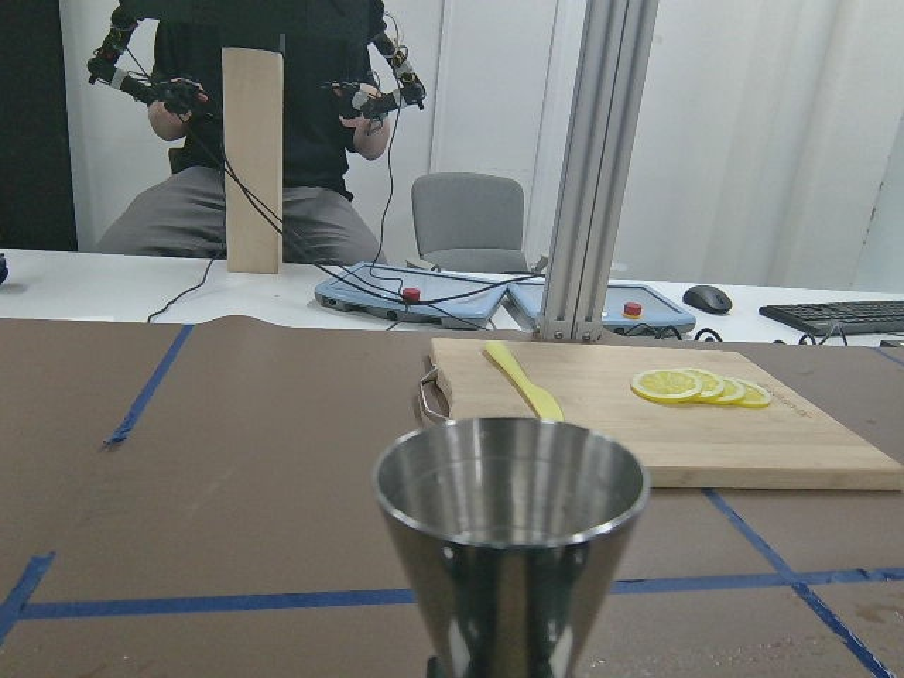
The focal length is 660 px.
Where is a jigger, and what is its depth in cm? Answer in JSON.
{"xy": [510, 514], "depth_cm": 14.3}
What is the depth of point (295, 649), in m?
0.295
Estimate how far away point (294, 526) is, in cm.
37.7
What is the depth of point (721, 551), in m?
0.390
